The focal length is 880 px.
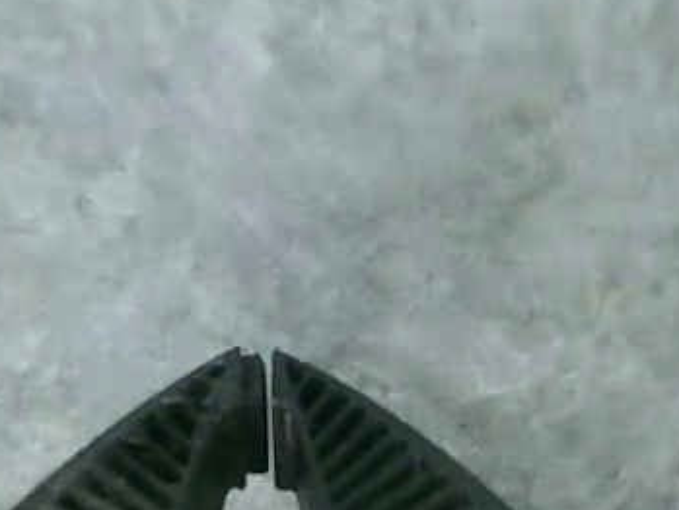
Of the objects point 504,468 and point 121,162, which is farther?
point 504,468

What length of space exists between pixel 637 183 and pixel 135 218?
0.076 metres

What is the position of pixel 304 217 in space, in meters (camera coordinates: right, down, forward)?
(-0.005, -0.006, 0.132)

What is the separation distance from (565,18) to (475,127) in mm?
20

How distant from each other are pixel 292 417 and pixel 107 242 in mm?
38

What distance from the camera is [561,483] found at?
0.150 metres

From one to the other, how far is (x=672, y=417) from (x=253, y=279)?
0.074 metres

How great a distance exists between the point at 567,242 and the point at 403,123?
0.032 metres

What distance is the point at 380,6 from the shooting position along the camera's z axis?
0.410ft

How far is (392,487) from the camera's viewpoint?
102 mm

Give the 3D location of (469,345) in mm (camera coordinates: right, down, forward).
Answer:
(21, 14, 141)

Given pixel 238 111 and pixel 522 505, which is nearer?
pixel 238 111

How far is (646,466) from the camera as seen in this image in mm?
151

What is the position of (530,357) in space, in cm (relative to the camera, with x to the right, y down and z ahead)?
(3.1, 1.6, 14.3)

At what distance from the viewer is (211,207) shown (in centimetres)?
12.9

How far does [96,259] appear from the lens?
12.9 cm

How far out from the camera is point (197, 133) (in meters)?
0.126

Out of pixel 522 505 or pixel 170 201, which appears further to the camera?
pixel 522 505

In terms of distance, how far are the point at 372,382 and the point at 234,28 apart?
58 millimetres

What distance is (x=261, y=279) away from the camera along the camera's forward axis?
133 mm

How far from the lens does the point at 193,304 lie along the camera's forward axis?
13.3 centimetres
